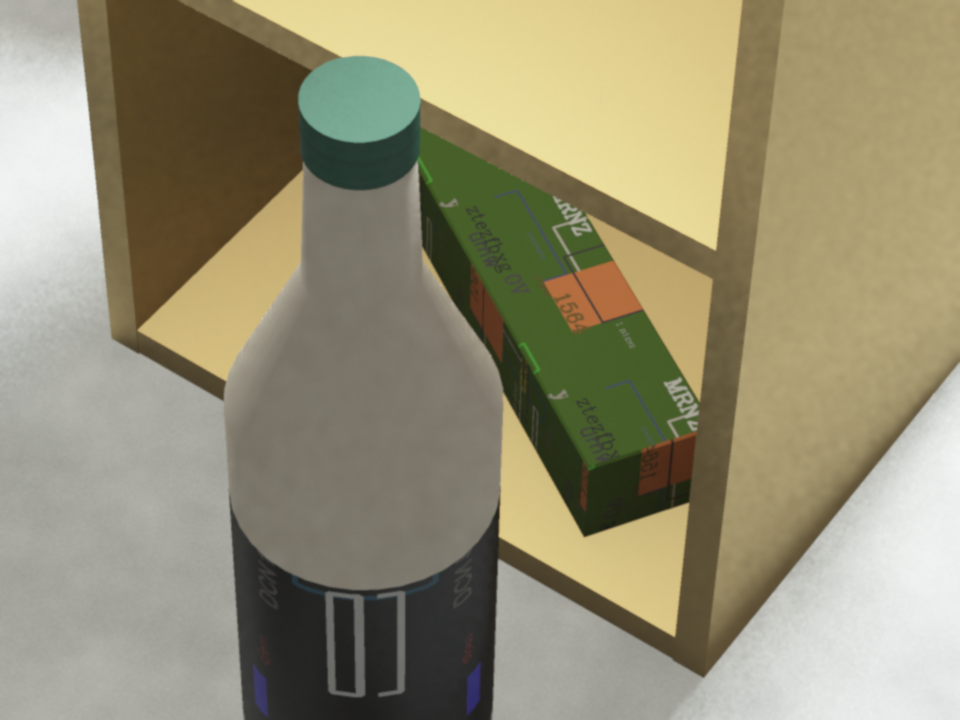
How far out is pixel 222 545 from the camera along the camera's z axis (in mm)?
1106

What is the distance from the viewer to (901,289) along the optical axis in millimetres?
1059

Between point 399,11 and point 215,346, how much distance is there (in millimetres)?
197

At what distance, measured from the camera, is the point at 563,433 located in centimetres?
108.1

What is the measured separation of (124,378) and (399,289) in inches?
12.42

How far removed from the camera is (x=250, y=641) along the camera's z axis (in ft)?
3.151

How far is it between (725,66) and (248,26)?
143 mm

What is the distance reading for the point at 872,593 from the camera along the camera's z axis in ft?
3.602

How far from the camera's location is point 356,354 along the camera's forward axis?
862 mm

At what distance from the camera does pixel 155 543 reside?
110.6 centimetres

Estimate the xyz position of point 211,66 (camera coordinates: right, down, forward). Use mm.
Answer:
(-89, -97, 1108)

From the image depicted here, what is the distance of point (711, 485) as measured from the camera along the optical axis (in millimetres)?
1003

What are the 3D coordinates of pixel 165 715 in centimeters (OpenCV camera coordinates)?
(-10.0, 11.3, 106.2)

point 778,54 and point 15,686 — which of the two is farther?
point 15,686

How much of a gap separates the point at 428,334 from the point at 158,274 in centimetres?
29.3

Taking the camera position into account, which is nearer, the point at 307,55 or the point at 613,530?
the point at 307,55

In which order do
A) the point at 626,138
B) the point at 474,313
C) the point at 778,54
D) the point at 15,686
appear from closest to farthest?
the point at 778,54, the point at 626,138, the point at 15,686, the point at 474,313
